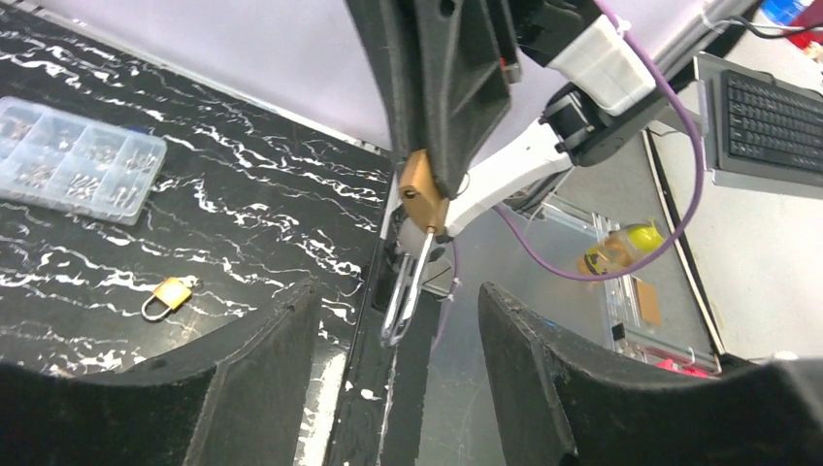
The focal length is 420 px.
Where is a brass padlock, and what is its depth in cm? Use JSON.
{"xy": [173, 291], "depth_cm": 53.8}
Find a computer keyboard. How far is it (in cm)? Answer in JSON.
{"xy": [773, 116], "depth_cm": 64.4}
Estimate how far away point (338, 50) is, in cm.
72.3
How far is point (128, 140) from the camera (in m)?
0.599
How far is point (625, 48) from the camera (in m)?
0.372
